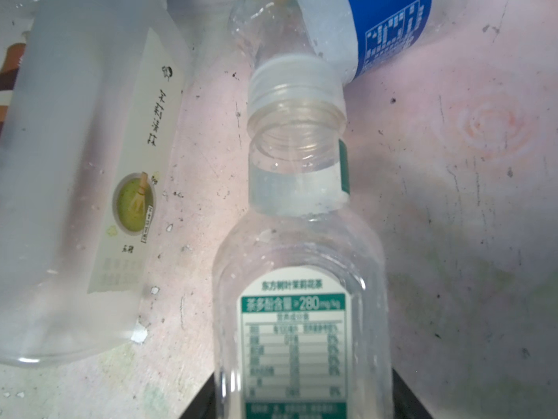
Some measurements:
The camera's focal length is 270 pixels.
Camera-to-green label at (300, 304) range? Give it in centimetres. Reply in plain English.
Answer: 6.9 centimetres from the camera.
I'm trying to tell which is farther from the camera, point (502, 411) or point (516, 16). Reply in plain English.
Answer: The more distant is point (516, 16).
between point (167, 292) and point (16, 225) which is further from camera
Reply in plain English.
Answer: I think point (167, 292).
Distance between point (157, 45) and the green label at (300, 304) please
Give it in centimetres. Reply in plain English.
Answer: About 15.1 centimetres apart.
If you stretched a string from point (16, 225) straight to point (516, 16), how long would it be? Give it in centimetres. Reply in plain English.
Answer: They're about 27.7 centimetres apart.
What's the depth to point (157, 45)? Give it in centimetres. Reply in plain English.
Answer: The camera is 15.3 centimetres from point (157, 45).
